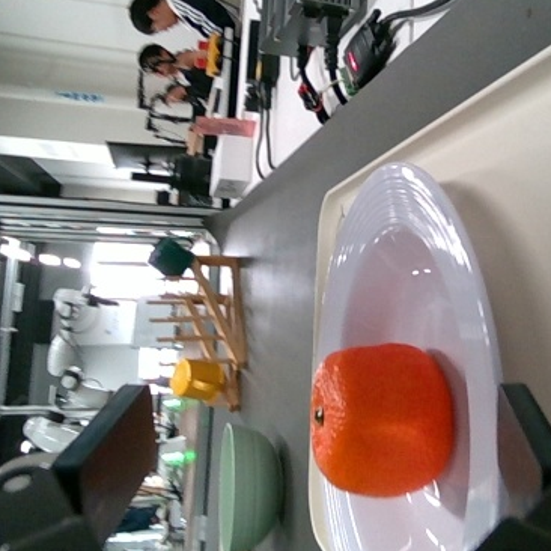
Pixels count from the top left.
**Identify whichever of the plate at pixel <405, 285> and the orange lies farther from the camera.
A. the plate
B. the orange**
A. the plate

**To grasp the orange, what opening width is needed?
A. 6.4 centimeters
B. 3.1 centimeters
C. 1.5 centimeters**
A. 6.4 centimeters

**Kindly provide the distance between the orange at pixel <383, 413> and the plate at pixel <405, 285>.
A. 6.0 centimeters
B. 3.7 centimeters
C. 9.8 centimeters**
C. 9.8 centimeters

